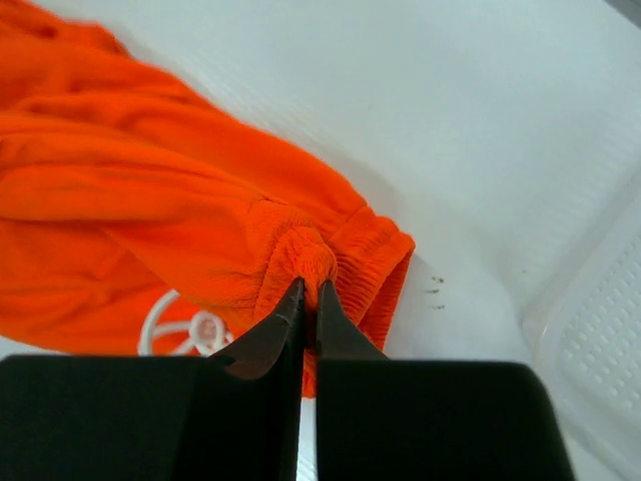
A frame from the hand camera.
**Check whether the distance from the camera to the waistband located at [301, 256] is below 20 centimetres. True or false?**
true

**Check whether the distance from the camera to pixel [510, 199] is below 20 centimetres. True or false?**
false

**Check whether the distance from the camera to pixel [392, 45] is below 40 centimetres. True or false?**
true

**Check whether the distance from the camera to pixel [476, 196] is below 10 centimetres. True or false?**
false

**Check whether the distance from the camera to pixel [520, 317] is below 80 centimetres. True or false?**
true

